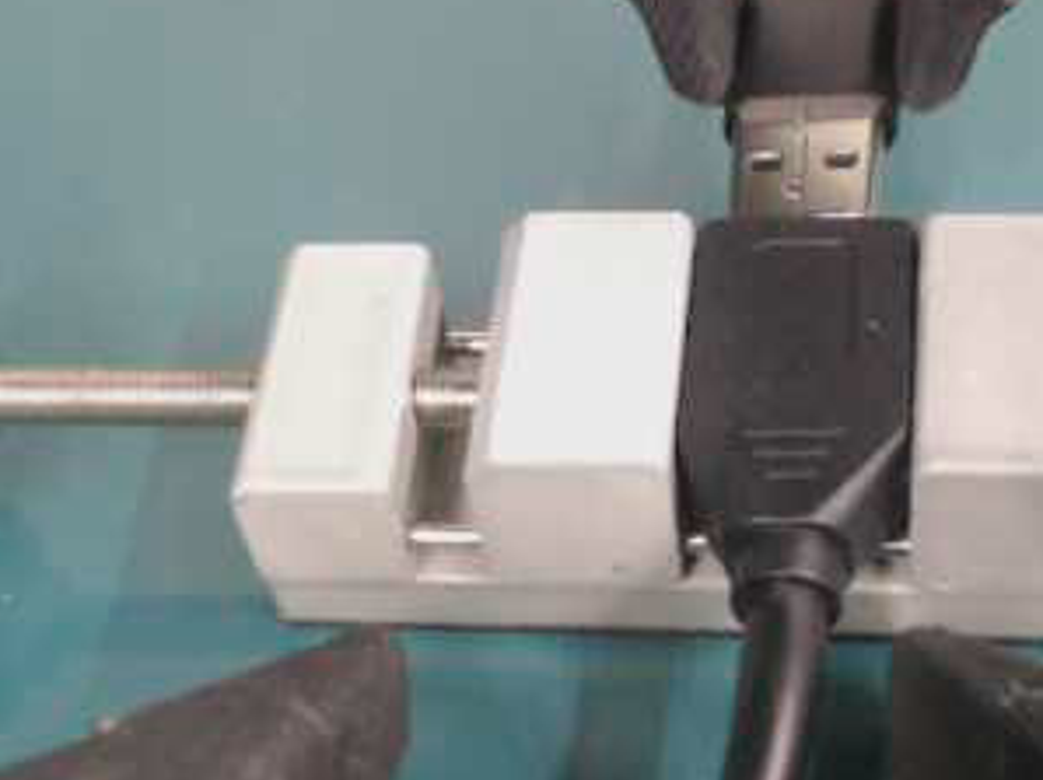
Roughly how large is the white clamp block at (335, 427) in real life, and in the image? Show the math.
True size ≈ 2.7 cm
Edges: (319, 582), (354, 245)
Size in pixels = √((354 − 319)² + (582 − 245)²) = 339 px
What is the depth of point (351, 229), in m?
0.201
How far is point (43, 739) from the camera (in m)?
0.174
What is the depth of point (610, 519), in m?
0.157
